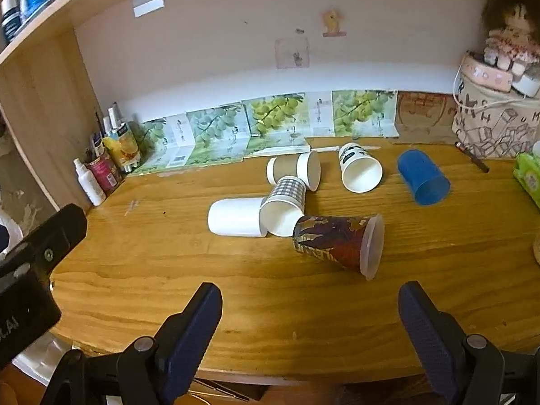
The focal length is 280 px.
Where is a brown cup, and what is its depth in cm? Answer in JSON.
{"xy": [293, 171], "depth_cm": 47.4}
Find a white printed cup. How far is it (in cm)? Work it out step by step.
Position in the image: (359, 168)
Endpoints: (340, 170), (380, 164)
Size in the image = √((380 - 340)² + (170 - 164)²) = 40 px
Real size ≈ 7.2 cm
Depth = focal length × real size / size in the image = 280 × 7.2 / 40 = 50.4 cm
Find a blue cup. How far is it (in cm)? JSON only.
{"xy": [424, 176], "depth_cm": 43.4}
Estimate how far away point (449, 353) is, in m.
0.069
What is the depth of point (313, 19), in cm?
47.4
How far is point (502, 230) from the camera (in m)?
0.405
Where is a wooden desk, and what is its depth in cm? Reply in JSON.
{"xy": [261, 299], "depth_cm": 36.5}
